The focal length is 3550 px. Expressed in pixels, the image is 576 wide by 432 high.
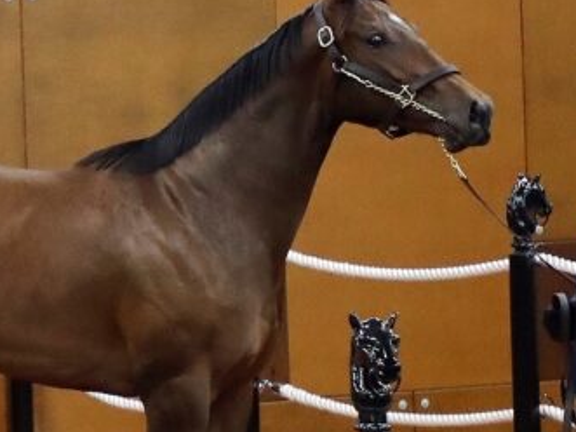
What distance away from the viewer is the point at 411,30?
9.16 meters

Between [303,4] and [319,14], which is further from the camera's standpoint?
[303,4]

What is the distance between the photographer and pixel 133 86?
49.4ft

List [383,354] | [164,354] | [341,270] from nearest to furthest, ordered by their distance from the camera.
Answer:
[383,354]
[164,354]
[341,270]

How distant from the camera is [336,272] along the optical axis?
13715mm

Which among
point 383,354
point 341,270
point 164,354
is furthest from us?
point 341,270

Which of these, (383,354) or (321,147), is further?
(321,147)

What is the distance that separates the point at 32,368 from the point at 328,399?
16.5 ft

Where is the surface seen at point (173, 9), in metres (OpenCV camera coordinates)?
(-0.49, -0.88, 15.11)

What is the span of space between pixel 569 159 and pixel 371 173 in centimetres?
95

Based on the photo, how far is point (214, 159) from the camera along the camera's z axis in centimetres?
925

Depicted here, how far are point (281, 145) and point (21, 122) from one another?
5.74 meters

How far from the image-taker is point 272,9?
50.1 ft

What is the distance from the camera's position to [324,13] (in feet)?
30.0

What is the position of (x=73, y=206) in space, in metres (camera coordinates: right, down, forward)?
(-0.56, -0.03, 9.25)

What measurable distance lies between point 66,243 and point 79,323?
0.21 metres

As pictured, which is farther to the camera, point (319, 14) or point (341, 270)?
point (341, 270)

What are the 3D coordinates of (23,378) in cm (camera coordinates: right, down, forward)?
(-71, 44, 948)

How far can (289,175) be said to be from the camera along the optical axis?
9229 millimetres

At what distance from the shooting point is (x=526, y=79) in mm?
15687

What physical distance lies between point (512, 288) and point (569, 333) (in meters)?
3.02

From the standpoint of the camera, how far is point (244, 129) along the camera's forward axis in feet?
30.3

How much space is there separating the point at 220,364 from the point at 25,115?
19.6 feet
